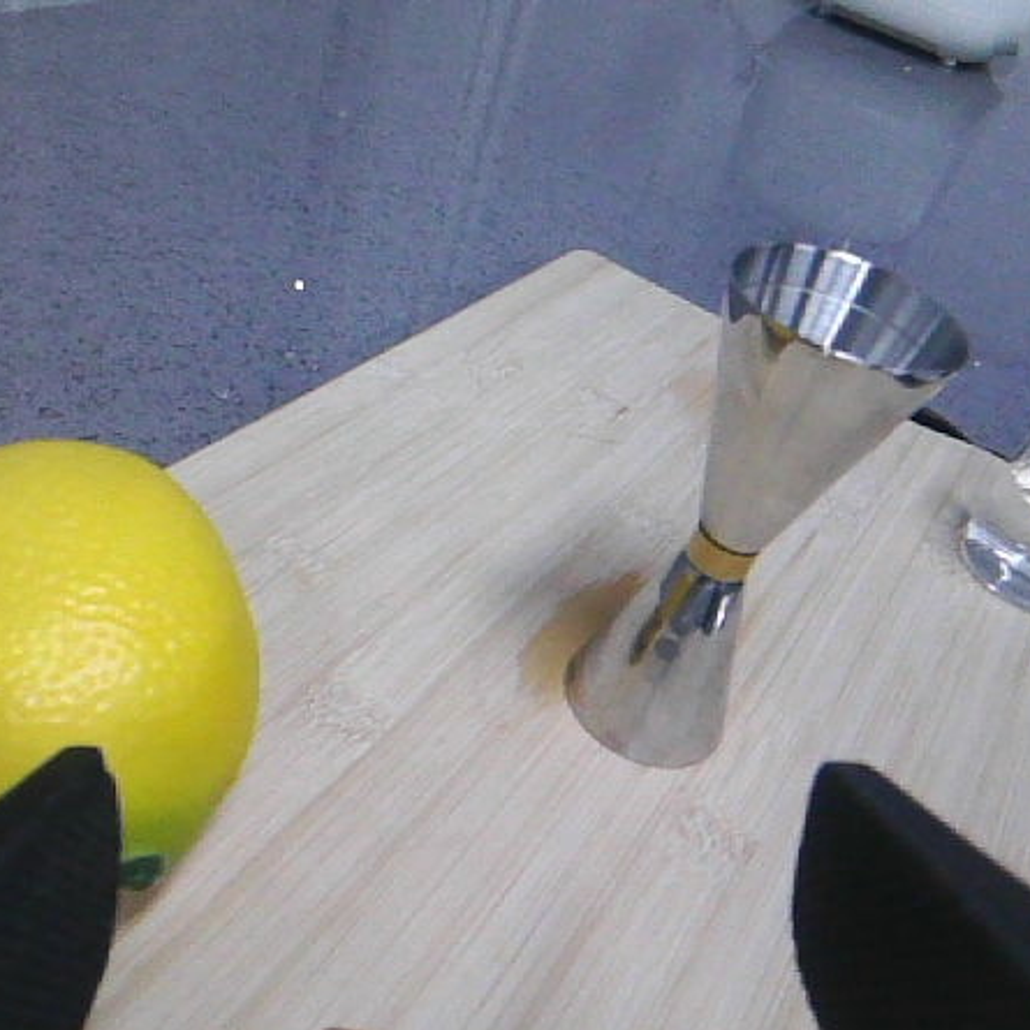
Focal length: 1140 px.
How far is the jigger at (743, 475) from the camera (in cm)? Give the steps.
True span ~ 12.2 cm
Edge pixels: (581, 725), (878, 267)
Span in pixels = sqrt((878 - 581)**2 + (725 - 267)**2) = 546 px
Depth = focal length * true span / span in pixels = 1140 * 12.2 / 546 = 25.5 cm
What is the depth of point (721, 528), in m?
0.240
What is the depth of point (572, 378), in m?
0.399
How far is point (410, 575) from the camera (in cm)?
30.0
